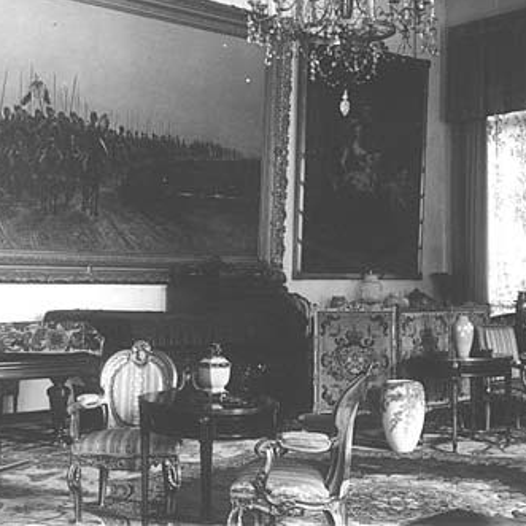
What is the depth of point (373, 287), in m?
11.008
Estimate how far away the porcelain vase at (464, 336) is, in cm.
808.6
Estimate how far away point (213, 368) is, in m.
5.230
